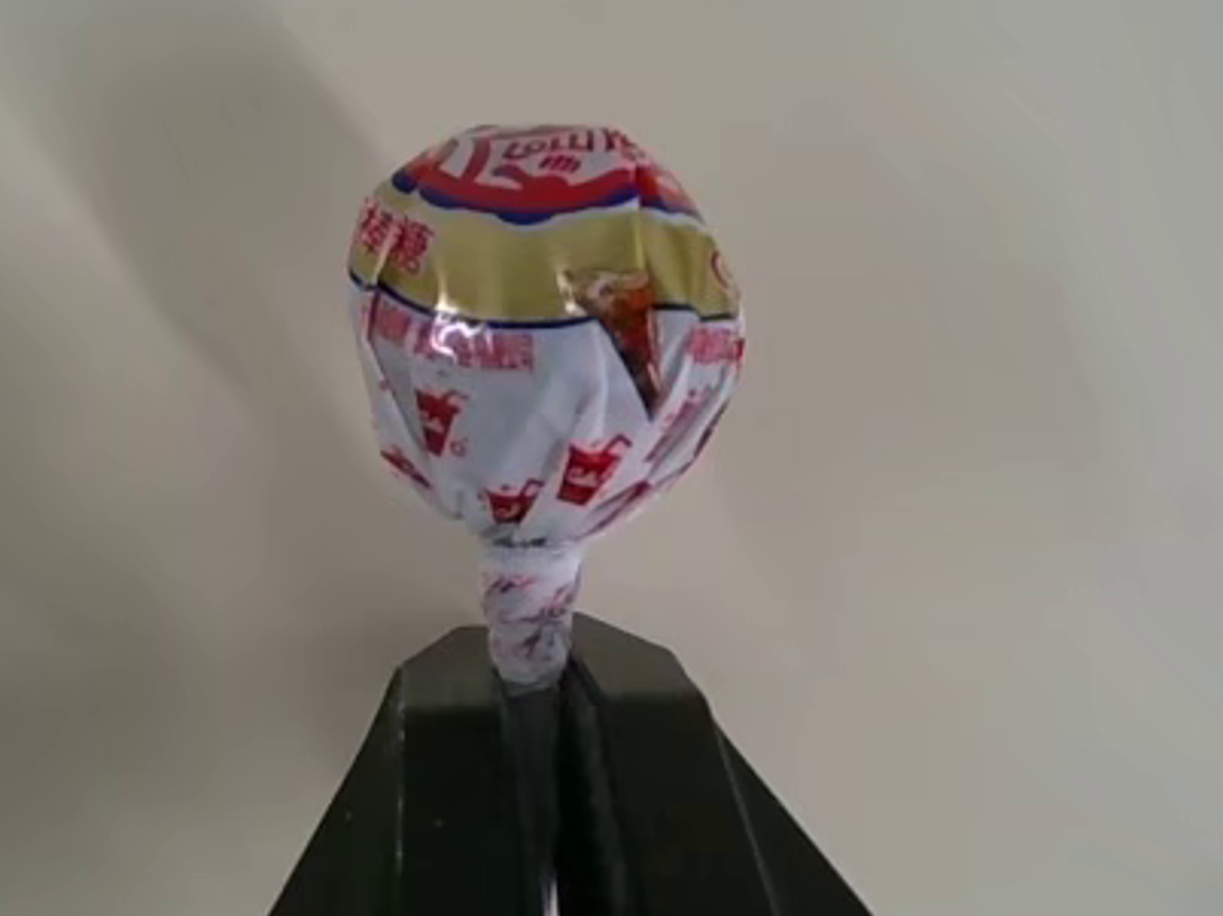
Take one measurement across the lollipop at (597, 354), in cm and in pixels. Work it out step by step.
Actual span ≈ 2.6 cm
Edges: (391, 467), (733, 281)
Apparent span = √((733 − 391)² + (467 − 281)²) = 389 px
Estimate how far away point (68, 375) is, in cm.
10.8
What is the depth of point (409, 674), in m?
0.09
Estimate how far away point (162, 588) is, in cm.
10.8
